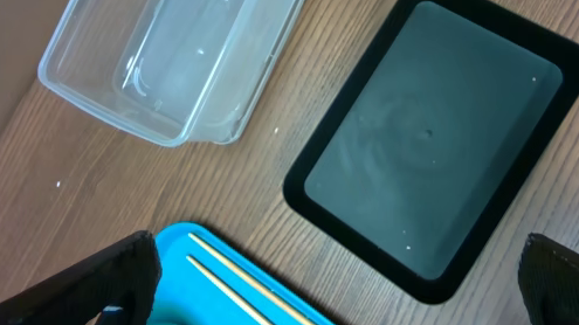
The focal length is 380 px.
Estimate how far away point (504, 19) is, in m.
0.359
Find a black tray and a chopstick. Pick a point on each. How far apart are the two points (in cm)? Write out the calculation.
Black tray: at (412, 167), depth ≈ 38.6 cm
Chopstick: at (261, 289), depth ≈ 39.5 cm
Difference across the image ≈ 20.2 cm
Depth difference = 39.5 − 38.6 = 0.9 cm
Distance = √(difference across the image² + depth difference²) = √(20.2² + 0.9²) = 20.2 cm
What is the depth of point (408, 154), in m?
0.389
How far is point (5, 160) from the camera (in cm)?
49.6
